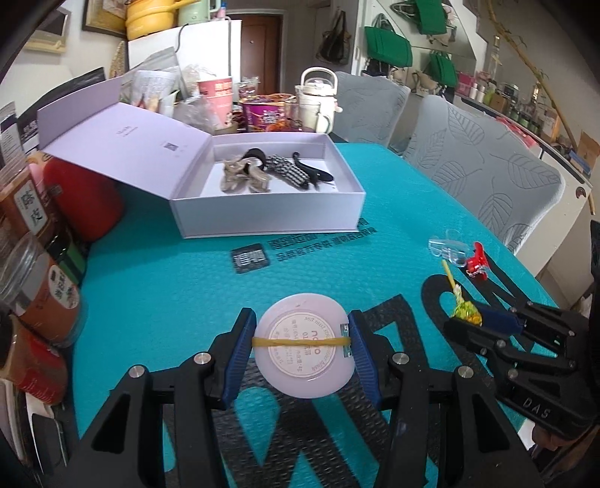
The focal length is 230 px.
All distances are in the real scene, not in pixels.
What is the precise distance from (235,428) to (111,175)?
0.273 metres

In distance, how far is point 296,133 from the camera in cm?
38.5

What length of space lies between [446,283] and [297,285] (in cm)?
17.7

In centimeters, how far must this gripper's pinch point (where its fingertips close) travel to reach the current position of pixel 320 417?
8.9

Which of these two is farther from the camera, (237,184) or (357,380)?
(237,184)

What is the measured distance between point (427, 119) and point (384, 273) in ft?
1.653

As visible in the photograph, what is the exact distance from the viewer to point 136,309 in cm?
18.8

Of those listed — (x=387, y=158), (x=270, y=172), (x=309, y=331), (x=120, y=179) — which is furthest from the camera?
(x=387, y=158)

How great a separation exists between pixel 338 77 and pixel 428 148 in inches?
23.46

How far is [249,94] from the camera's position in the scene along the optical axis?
2.236 feet

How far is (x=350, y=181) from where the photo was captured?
11.33 inches

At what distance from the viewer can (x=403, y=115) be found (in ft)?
5.841

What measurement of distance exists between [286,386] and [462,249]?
0.273 metres

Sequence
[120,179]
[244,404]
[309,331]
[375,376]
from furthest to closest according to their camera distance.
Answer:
1. [120,179]
2. [244,404]
3. [309,331]
4. [375,376]

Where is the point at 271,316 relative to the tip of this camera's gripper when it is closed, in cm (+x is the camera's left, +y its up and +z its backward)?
(1.3, 0.3, 1.9)

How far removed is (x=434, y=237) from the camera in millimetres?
286

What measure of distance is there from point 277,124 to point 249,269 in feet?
1.389

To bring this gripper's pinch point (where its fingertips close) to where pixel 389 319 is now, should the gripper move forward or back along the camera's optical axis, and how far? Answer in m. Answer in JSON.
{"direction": "forward", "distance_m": 0.070}

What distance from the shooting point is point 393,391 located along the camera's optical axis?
63 millimetres

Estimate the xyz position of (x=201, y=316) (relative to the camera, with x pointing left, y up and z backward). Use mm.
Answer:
(89, -57, -193)

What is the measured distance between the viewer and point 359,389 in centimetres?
15.6

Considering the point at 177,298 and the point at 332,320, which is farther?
the point at 177,298

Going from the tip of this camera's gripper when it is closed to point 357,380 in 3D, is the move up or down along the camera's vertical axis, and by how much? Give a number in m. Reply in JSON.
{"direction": "down", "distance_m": 0.067}

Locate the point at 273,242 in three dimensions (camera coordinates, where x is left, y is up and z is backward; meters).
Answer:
(0.029, 0.013, -0.264)

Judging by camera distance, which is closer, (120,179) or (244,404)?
(244,404)

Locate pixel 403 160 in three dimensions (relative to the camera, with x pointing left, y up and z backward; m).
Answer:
(-0.231, 0.206, -0.441)

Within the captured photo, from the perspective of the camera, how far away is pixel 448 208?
34.2cm
